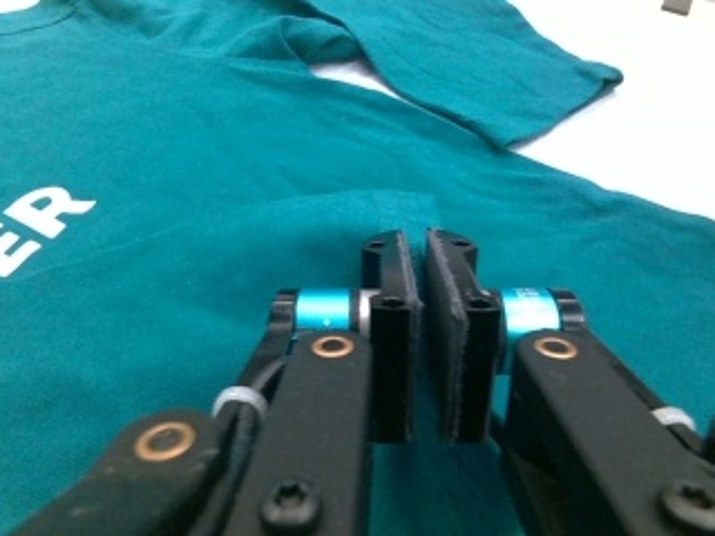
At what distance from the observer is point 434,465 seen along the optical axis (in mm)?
120

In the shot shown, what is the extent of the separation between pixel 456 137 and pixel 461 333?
5.76 inches

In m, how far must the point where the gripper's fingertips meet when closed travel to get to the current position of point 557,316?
0.04

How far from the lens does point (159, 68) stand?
233 millimetres

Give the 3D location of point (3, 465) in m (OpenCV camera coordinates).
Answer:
(-0.088, 0.049, 0.123)

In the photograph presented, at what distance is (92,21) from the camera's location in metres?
0.26

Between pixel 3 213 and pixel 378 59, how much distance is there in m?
0.18

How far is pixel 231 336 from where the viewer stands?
14.7 cm

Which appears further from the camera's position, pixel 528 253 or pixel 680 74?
pixel 680 74

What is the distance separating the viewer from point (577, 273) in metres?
0.17

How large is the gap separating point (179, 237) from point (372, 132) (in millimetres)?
92

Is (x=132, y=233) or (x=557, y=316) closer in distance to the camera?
(x=557, y=316)

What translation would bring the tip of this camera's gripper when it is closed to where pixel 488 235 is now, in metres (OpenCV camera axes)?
(0.036, -0.019, 0.066)

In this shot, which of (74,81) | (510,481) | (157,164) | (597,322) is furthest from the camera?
(74,81)

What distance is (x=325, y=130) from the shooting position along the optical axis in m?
0.21

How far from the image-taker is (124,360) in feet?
0.47

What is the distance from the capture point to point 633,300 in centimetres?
16.3

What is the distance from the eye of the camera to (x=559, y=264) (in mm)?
172

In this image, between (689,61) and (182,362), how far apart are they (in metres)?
0.32

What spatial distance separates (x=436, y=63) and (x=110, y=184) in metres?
0.17

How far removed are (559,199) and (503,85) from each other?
0.278 feet

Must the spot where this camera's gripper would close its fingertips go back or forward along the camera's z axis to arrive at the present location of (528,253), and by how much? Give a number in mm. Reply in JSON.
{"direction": "forward", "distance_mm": 61}

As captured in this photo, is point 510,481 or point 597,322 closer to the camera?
point 510,481

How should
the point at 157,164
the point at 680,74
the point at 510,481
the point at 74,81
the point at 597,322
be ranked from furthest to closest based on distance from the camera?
the point at 680,74
the point at 74,81
the point at 157,164
the point at 597,322
the point at 510,481

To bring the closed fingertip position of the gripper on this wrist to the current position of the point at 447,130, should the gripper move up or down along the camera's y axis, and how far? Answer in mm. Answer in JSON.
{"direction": "up", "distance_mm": 67}

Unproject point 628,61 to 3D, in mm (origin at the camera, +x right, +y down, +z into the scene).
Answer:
(157, -119, 273)

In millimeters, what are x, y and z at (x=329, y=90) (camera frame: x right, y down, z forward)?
(-13, -82, 223)
